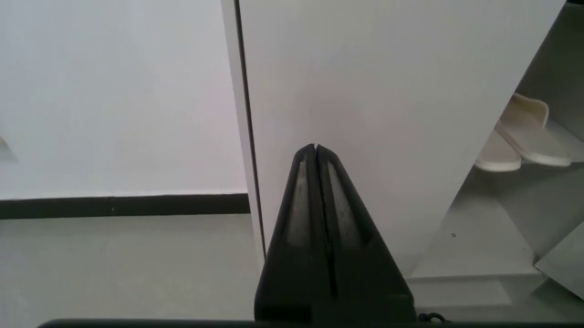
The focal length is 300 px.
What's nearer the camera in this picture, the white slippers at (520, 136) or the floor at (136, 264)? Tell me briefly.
It looks like the white slippers is nearer.
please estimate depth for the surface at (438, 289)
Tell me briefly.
Roughly 59.8 cm.
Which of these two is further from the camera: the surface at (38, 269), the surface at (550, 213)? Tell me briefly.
The surface at (38, 269) is the farther one.
